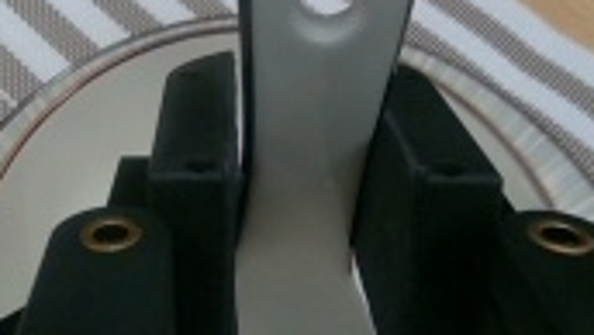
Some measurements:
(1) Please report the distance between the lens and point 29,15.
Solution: Approx. 24.6 centimeters.
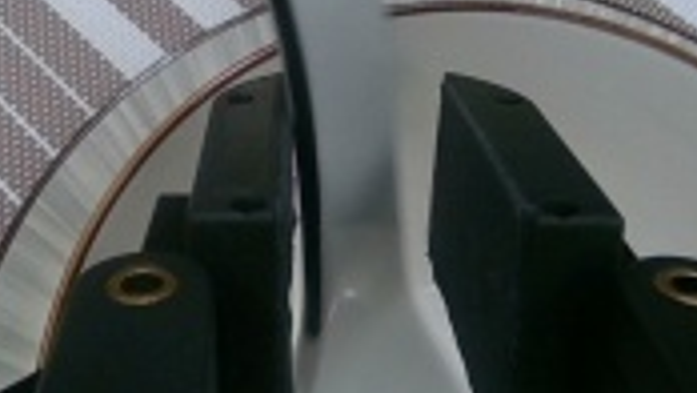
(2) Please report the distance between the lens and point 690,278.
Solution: Approx. 7.5 centimeters.
